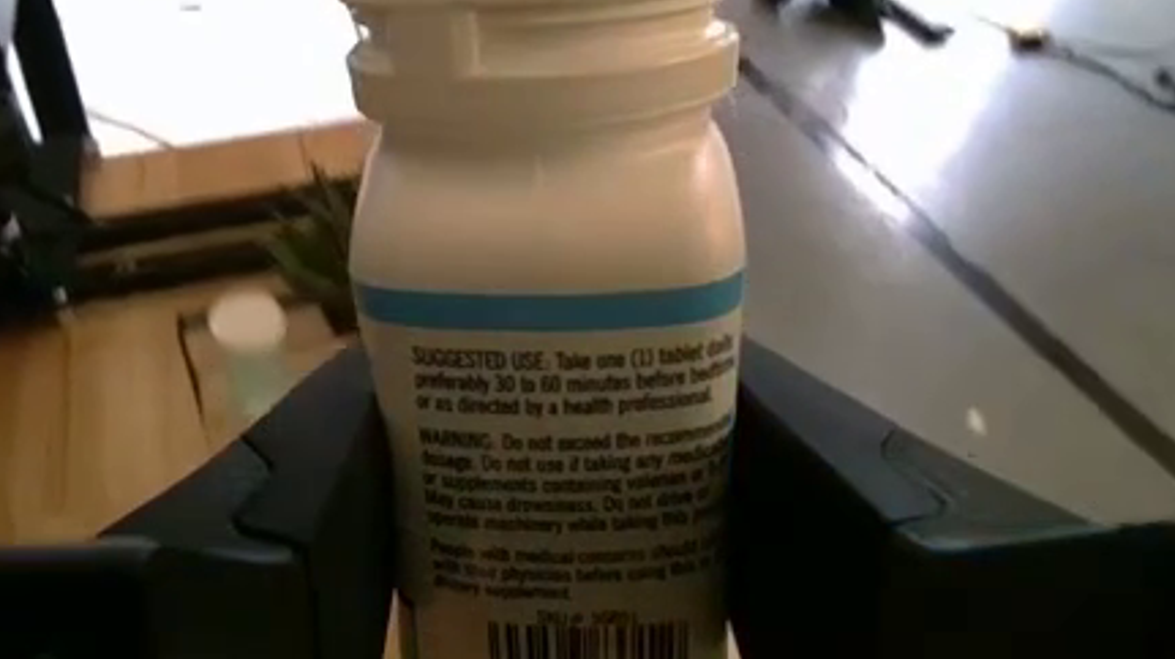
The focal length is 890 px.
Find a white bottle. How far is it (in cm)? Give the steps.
Location: (549, 249)
Edges: (362, 315), (741, 308)
Size in pixels = sqrt((741 - 362)**2 + (315 - 308)**2) = 379 px
True size ~ 3.3 cm
Distance from the camera = focal length * true size / size in pixels = 890 * 3.3 / 379 = 7.7 cm
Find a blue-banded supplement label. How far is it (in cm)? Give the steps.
Location: (557, 396)
Edges: (399, 494), (726, 484)
Size in pixels = sqrt((726 - 399)**2 + (494 - 484)**2) = 327 px
True size ~ 3.0 cm
Distance from the camera = focal length * true size / size in pixels = 890 * 3.0 / 327 = 8.2 cm
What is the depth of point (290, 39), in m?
2.693
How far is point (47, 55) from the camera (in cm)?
112.5
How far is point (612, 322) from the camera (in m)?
0.074
